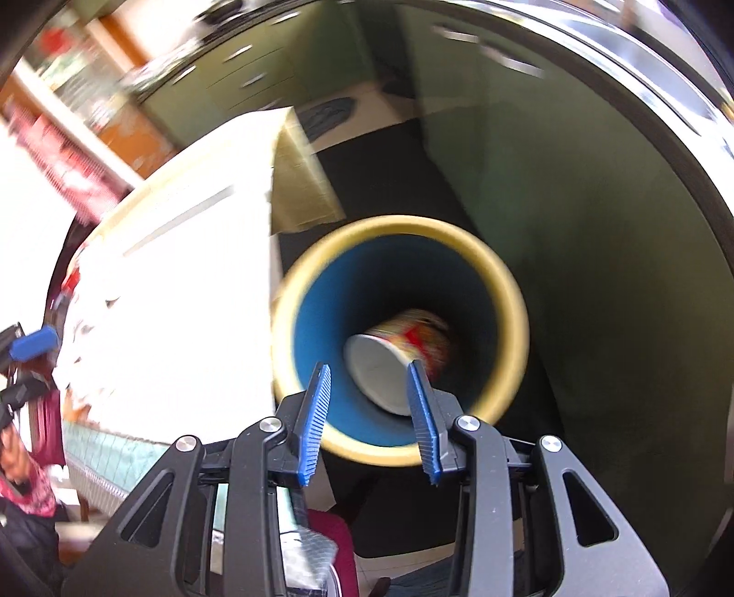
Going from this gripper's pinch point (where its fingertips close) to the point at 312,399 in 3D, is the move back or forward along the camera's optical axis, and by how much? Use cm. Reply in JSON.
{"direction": "back", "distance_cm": 3.5}

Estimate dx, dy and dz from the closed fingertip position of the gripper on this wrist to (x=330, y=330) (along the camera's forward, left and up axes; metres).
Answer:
(0.210, 0.044, 0.004)

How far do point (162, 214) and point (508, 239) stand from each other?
743 millimetres

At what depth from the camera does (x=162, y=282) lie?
11.15 inches

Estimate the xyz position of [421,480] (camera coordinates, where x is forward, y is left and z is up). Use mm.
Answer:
(718, -168, -528)

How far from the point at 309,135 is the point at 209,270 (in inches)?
57.19

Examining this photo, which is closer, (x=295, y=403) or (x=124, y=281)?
(x=295, y=403)

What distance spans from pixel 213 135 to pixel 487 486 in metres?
0.478

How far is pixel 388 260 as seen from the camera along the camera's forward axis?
298 millimetres

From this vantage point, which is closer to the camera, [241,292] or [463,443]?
[463,443]

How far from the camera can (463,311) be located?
291mm

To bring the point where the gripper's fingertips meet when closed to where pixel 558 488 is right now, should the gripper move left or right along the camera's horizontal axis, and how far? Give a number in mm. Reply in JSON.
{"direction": "right", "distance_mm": 47}

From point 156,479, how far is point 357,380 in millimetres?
344

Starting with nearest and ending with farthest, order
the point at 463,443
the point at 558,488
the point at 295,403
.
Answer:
1. the point at 558,488
2. the point at 463,443
3. the point at 295,403

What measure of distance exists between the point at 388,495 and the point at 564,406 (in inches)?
22.42

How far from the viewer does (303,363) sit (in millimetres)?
290

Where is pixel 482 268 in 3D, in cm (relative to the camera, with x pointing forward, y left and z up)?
(24.5, -10.8, 3.2)

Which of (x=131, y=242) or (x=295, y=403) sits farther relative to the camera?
(x=131, y=242)

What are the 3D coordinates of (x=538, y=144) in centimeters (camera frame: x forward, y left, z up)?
(34.5, -28.4, 25.9)

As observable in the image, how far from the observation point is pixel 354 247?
0.934 feet

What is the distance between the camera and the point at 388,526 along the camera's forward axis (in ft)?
2.235

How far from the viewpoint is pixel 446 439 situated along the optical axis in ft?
0.242

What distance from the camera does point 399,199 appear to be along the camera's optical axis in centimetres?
103.6

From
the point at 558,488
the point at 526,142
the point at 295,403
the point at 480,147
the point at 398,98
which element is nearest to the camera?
the point at 558,488

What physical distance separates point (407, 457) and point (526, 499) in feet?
0.553

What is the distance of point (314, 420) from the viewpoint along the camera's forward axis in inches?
3.41

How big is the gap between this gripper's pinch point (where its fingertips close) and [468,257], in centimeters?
17.5
